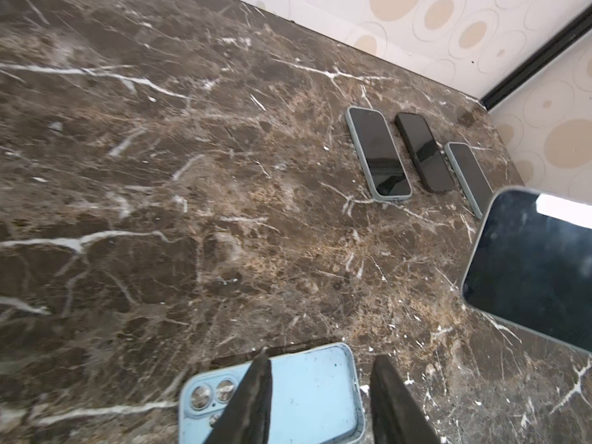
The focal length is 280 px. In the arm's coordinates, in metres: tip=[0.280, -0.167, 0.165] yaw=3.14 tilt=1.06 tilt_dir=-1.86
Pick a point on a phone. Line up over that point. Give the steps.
Phone: pixel (589, 276)
Going straight down, the gripper lands at: (226, 382)
Error right in the image ≈ 0.144 m
Error up in the image ≈ 0.042 m
Image right, in the arm's axes = (cos(yaw), sin(yaw)) = (cos(3.14), sin(3.14)) = (-1.000, 0.002)
Image up, in the arm's axes = (-sin(yaw), cos(yaw)) = (-0.002, -1.000)
Move = error right × image right + error up × image up = 0.144 × (-1.000, 0.002) + 0.042 × (-0.002, -1.000) = (-0.144, -0.042) m
Target = tip + move = (0.280, -0.167) + (-0.144, -0.042) = (0.136, -0.209) m
Distance to move = √((-0.144)² + (-0.042)²) = 0.150 m
Lined up before the move (within 0.02 m)? 0.150 ≥ 0.02, so no
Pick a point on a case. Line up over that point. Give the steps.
Case: pixel (313, 395)
Going straight down, the gripper lands at: (226, 382)
Error right in the image ≈ 0.076 m
Error up in the image ≈ -0.010 m
Image right, in the arm's axes = (cos(yaw), sin(yaw)) = (cos(3.14), sin(3.14)) = (-1.000, 0.002)
Image up, in the arm's axes = (-sin(yaw), cos(yaw)) = (-0.002, -1.000)
Move = error right × image right + error up × image up = 0.076 × (-1.000, 0.002) + (-0.010) × (-0.002, -1.000) = (-0.076, 0.010) m
Target = tip + move = (0.280, -0.167) + (-0.076, 0.010) = (0.204, -0.157) m
Distance to move = √((-0.076)² + 0.010²) = 0.077 m
Lined up before the move (within 0.02 m)? 0.077 ≥ 0.02, so no
